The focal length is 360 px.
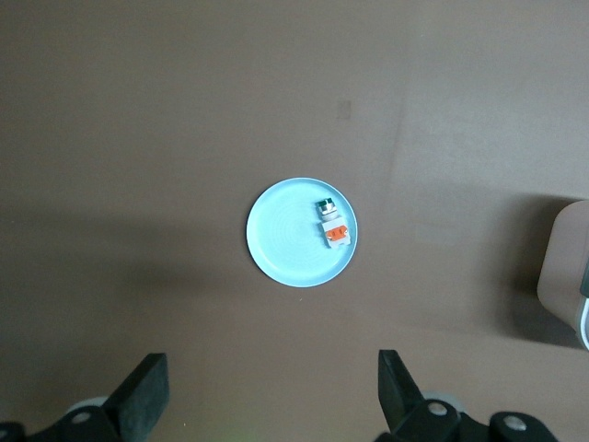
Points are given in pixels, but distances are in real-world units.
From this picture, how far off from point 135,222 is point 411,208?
47.2cm

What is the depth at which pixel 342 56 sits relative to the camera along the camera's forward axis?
1.865 ft

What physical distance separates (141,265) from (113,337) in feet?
0.483

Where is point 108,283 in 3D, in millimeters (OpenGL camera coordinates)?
(-336, -103, -629)

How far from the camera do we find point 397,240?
0.607 meters

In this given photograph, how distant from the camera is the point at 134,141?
1.949ft

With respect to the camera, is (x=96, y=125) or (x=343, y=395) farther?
(x=343, y=395)

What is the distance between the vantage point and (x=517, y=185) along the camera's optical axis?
0.590m

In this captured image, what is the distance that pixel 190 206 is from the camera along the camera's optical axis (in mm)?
607

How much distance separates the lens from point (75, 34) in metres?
0.572

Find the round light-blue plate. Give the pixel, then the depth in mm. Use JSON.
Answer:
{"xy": [286, 235], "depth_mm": 606}

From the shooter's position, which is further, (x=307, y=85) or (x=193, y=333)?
(x=193, y=333)

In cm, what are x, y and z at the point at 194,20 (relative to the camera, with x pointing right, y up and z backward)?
(-16.5, 32.7, -56.6)

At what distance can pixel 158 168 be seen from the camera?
1.966 feet

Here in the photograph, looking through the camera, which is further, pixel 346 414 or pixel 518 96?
pixel 346 414

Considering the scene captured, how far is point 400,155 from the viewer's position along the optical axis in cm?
58.8

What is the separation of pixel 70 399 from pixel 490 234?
0.819 m

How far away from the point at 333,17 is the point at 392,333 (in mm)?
538
